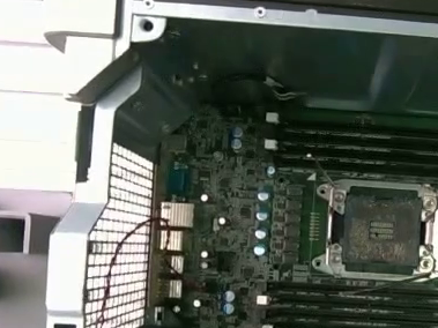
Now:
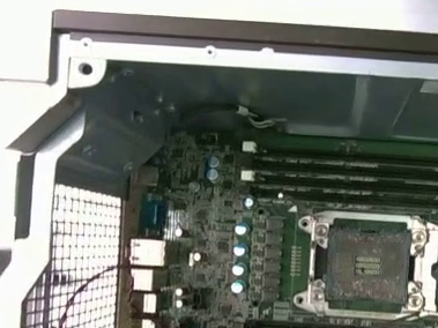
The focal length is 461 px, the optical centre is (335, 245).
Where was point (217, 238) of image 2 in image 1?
[240, 204]
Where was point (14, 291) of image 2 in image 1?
[80, 228]
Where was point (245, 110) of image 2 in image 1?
[271, 80]
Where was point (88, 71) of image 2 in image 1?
[149, 27]
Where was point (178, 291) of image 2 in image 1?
[203, 254]
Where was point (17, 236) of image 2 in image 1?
[78, 179]
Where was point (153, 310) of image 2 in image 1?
[180, 270]
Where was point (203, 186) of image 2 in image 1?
[227, 156]
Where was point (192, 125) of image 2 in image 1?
[219, 95]
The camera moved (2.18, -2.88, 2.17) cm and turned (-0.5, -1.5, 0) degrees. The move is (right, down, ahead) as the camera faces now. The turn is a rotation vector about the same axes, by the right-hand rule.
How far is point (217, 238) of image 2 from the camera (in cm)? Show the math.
Match in image 1: (240, 204)
Lens distortion: small
Corrected for the turn = (240, 204) rotated by (0.5, 1.5, 0) degrees = (252, 200)
Shift in y = 200 - 238 = -38 px
Pixels from centre = 200 - 245 = -45 px
Depth = (focal length * move down - pixels from centre * move ahead) / shift = (461 * (-2.88) - (-45) * 2.17) / (-38) = (-1327.68 - (-97.65)) / (-38) = -1230.03 / (-38) = 32.4 cm
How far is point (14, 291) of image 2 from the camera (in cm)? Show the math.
Match in image 1: (80, 228)
Lens distortion: too large to triangulate
Depth by eye: about 18.3 cm
